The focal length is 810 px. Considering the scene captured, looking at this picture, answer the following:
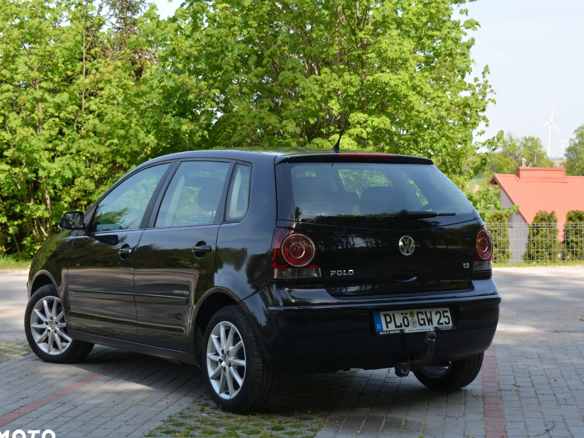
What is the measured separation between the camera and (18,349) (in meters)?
8.15

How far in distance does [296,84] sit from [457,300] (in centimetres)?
1735

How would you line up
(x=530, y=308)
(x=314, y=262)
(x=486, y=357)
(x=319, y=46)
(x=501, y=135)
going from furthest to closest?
(x=501, y=135)
(x=319, y=46)
(x=530, y=308)
(x=486, y=357)
(x=314, y=262)

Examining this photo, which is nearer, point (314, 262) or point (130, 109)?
point (314, 262)

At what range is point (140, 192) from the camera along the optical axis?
21.4 ft

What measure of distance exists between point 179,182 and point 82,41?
64.4 feet

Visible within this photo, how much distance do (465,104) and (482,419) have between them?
21.7m

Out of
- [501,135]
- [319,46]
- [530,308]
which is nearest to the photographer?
[530,308]

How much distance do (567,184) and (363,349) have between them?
189ft

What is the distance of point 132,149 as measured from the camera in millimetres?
22781

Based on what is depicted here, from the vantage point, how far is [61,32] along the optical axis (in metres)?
23.4

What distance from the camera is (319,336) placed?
4811 millimetres

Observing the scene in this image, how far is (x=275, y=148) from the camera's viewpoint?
19.4 ft

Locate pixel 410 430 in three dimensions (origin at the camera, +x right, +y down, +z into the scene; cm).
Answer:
(71, 126, 487)

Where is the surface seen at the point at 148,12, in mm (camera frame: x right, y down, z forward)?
(-4216, -6086, 23879)

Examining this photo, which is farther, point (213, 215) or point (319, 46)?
point (319, 46)

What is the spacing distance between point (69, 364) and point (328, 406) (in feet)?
9.27

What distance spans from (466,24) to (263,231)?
76.8 ft

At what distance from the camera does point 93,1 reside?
2669 cm

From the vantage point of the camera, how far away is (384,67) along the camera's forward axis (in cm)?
2127

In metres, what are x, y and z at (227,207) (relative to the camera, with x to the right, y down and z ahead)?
(-0.44, -0.08, 5.49)

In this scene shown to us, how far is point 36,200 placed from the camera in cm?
2444
